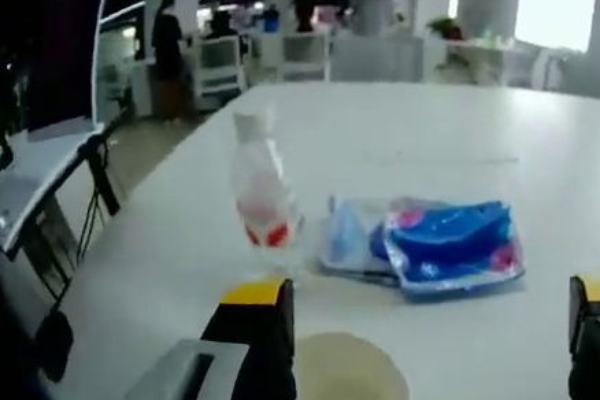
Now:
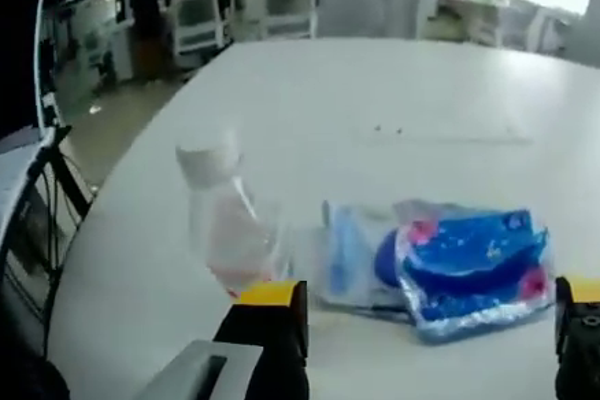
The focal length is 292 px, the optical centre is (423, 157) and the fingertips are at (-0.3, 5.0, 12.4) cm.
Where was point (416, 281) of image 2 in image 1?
[401, 248]
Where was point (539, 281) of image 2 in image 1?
[508, 255]
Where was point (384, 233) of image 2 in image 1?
[377, 221]
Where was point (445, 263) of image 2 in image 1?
[426, 235]
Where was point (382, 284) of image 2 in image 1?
[374, 256]
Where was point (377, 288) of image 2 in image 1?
[369, 258]
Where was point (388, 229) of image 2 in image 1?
[381, 218]
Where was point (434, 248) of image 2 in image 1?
[419, 227]
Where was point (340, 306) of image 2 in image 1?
[336, 270]
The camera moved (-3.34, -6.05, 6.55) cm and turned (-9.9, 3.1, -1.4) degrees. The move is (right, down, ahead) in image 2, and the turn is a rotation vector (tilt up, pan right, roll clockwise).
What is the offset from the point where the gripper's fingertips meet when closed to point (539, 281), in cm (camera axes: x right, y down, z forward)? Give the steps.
In image 1: (508, 255)
Lens distortion: too large to triangulate
Depth ≈ 23.6 cm
Right of the camera ≈ 10.7 cm
Down from the camera ≈ 11.4 cm
Offset = (right, down, depth) - fingertips = (10.7, 11.4, 23.6) - (-0.3, 5.0, 12.4) = (11.0, 6.4, 11.2) cm
Between the fingers? no
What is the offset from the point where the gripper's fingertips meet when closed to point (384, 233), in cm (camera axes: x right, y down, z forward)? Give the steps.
In image 1: (377, 221)
Lens distortion: small
Without the rotation = (377, 221) rotated by (9.9, -3.1, 1.4) degrees = (361, 169)
Parallax in y = 169 - 233 = -64 px
Pixels from centre = 169 - 157 = 12 px
Depth = (focal length × move down - pixels from centre × move ahead) / parallax = (292 × (-6.05) - 12 × 6.55) / (-64) = (-1766.6 - 78.6) / (-64) = -1845.2 / (-64) = 28.8 cm
Right of the camera ≈ -4.0 cm
Down from the camera ≈ 7.7 cm
Offset = (right, down, depth) - fingertips = (-4.0, 7.7, 28.8) - (-0.3, 5.0, 12.4) = (-3.7, 2.7, 16.4) cm
Between the fingers? no
